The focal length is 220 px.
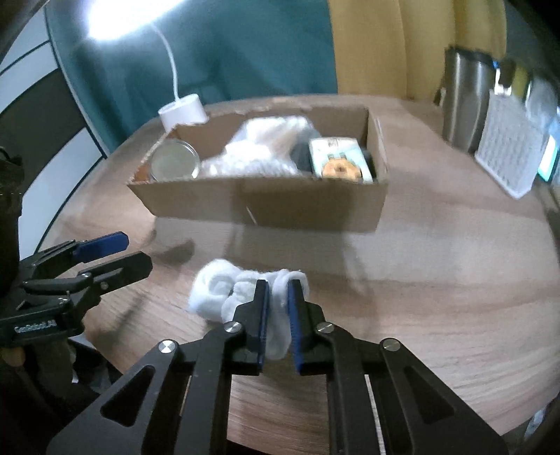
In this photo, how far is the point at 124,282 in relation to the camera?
104 mm

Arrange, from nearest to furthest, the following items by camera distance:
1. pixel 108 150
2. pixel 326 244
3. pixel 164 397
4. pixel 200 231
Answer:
1. pixel 164 397
2. pixel 326 244
3. pixel 200 231
4. pixel 108 150

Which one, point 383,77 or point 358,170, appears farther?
point 383,77

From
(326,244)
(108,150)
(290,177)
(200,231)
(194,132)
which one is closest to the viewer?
(290,177)

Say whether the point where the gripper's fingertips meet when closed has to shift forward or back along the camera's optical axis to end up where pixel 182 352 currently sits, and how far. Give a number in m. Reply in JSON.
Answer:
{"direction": "back", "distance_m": 0.067}

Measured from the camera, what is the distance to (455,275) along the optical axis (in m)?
0.135

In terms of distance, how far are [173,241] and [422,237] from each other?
247 millimetres

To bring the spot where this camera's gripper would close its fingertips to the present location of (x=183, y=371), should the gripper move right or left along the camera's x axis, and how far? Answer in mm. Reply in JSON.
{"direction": "left", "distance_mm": 35}

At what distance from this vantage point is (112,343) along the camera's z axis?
5.63 inches

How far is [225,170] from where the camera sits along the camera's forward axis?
0.577 feet

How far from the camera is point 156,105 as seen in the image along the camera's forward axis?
1.712ft

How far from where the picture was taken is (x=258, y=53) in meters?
0.361

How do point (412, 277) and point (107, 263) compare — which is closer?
point (107, 263)

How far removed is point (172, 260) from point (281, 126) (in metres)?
0.165

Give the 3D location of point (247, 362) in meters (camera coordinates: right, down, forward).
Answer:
(-0.011, 0.045, 0.063)

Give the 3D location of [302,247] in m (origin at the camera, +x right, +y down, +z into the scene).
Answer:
(0.019, 0.015, 0.181)

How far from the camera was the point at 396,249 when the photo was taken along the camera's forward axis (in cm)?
16.3

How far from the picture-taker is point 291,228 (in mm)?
195

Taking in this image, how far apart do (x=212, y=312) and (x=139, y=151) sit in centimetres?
47.2

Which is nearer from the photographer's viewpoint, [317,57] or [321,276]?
[321,276]

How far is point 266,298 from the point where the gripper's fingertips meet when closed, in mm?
32

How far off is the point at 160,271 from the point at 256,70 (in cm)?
47.5

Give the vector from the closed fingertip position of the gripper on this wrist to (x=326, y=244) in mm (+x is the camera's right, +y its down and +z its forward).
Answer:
(38, -25, 50)

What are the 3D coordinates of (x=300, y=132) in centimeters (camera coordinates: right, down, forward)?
(1.8, -8.7, 17.7)

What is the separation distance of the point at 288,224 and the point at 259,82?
431 millimetres

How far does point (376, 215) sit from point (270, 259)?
0.310 ft

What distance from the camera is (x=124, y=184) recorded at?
12.70 inches
